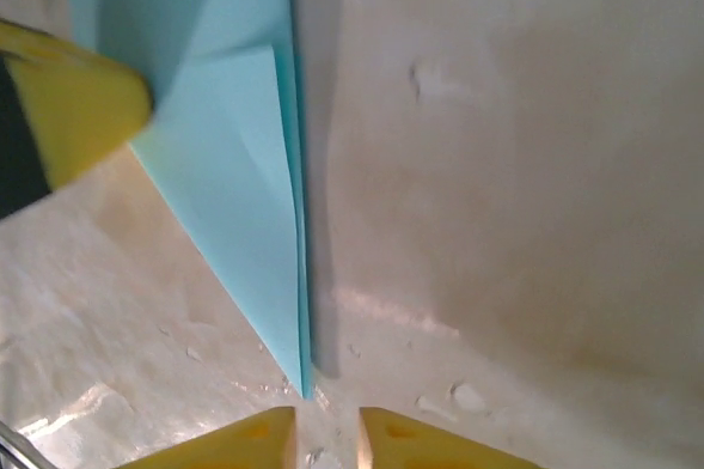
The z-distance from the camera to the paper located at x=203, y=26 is 130 millimetres.
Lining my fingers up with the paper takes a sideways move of 34 millimetres to the left.
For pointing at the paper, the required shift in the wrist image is up.
